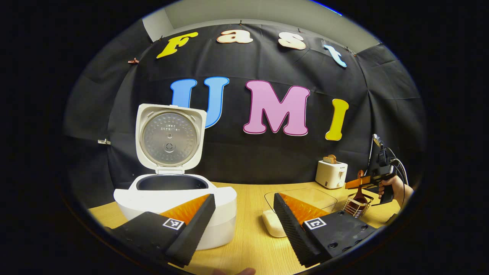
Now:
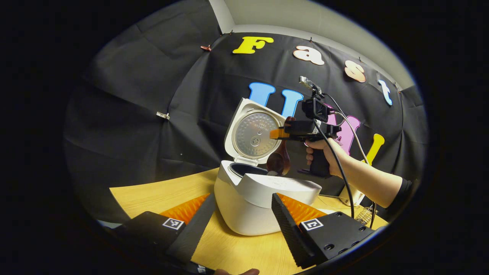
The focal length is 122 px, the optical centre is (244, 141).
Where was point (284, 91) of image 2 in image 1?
[206, 81]
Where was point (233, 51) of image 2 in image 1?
[157, 56]
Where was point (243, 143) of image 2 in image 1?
[156, 152]
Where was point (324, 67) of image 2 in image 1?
[253, 43]
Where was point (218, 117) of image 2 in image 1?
hidden
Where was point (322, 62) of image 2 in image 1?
[251, 40]
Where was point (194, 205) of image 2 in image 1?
on the gripper
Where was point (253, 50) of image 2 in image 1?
[175, 49]
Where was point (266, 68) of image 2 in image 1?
[186, 62]
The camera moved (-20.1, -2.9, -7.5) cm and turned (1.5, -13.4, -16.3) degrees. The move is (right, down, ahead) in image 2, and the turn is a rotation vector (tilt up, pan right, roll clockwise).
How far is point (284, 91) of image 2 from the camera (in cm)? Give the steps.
Match in image 1: (206, 81)
Lens distortion: too large to triangulate
Depth by eye ≈ 65.6 cm
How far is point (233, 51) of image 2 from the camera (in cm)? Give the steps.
Match in image 1: (157, 56)
Lens distortion: too large to triangulate
Depth by eye ≈ 71.0 cm
